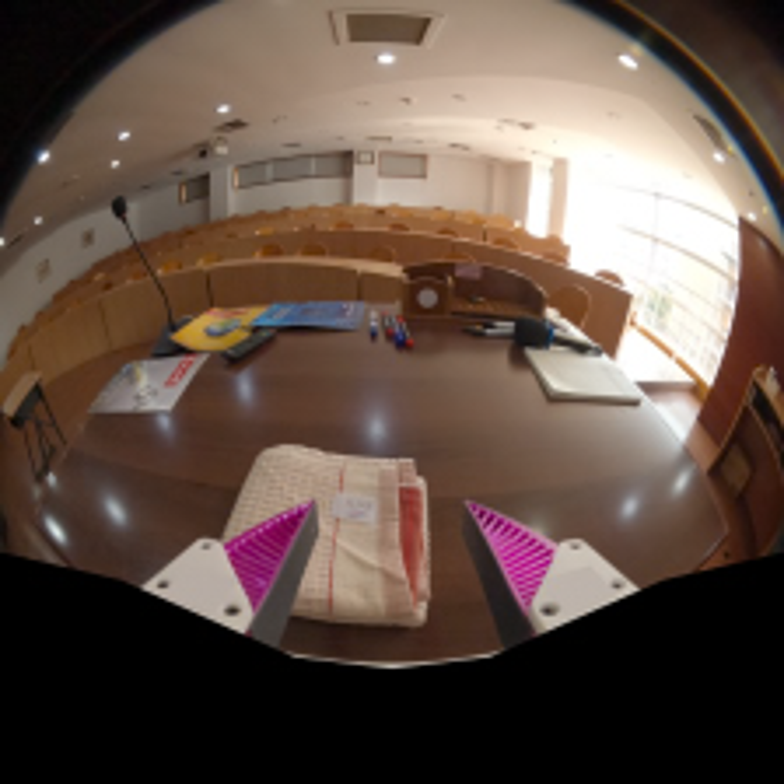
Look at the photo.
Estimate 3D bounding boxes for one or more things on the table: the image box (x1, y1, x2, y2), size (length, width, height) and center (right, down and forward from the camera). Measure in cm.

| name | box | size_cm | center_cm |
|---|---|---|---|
| folded beige towel | [224, 444, 430, 626] | [19.3, 18.4, 4.5] | [-5.9, 13.4, 27.1] |

